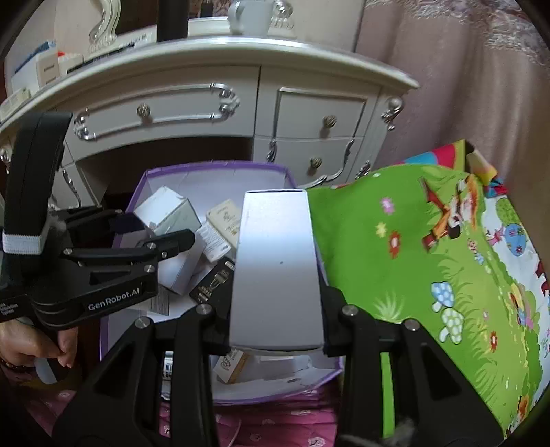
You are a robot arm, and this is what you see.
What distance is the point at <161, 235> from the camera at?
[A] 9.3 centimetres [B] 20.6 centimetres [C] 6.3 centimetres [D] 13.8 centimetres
D
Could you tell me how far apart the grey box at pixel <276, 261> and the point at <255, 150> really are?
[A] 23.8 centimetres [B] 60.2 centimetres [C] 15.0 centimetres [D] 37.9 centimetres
D
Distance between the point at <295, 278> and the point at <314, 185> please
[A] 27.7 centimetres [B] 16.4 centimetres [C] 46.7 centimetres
C
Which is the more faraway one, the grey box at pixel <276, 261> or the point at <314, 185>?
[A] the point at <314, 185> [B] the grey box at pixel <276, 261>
A
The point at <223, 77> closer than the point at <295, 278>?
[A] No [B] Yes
A
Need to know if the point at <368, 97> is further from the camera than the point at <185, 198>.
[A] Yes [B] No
A
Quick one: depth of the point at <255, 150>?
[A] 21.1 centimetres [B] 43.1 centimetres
B
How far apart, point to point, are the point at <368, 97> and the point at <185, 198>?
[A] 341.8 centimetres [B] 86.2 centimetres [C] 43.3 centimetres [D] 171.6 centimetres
C
